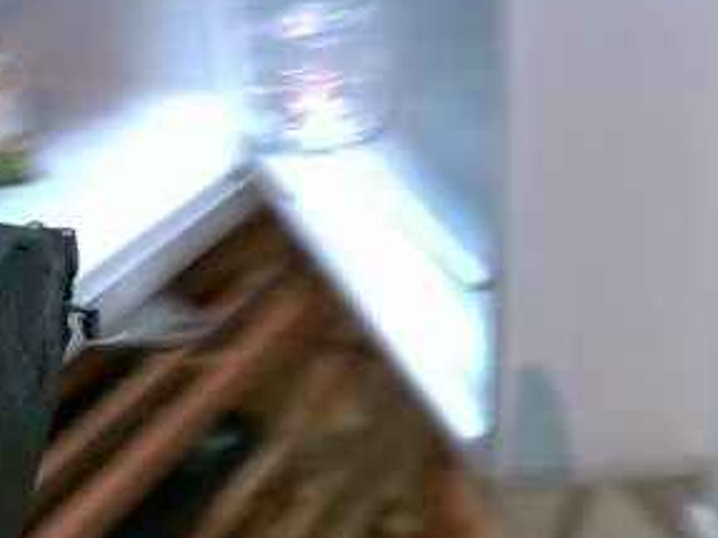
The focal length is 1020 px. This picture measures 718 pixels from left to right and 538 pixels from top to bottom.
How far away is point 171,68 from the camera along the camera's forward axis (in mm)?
553

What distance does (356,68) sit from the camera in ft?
1.524

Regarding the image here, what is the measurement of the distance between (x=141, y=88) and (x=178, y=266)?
16.3cm

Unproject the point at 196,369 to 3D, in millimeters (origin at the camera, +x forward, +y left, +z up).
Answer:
(442, 69, -42)

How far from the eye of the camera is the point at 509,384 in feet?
0.934

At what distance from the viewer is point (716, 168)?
9.87 inches

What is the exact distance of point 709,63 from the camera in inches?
9.41

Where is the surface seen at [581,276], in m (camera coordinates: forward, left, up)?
(0.268, -0.058, -0.002)

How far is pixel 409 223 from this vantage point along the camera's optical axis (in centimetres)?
44.2

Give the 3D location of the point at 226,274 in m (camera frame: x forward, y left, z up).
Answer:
(0.468, 0.060, -0.002)

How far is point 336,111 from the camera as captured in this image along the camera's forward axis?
47.6 centimetres

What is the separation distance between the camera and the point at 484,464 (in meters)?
0.300

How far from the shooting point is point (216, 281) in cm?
46.5
